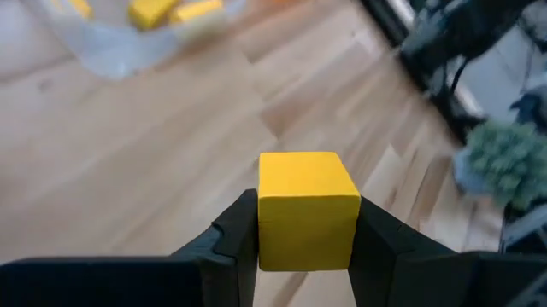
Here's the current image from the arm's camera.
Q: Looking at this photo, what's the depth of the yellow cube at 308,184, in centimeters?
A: 9 cm
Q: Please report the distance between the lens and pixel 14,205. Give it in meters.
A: 0.20 m
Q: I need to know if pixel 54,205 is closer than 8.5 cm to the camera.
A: nope
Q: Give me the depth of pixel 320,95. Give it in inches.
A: 16 in
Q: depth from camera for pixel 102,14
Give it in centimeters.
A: 27 cm
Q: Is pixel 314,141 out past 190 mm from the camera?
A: yep
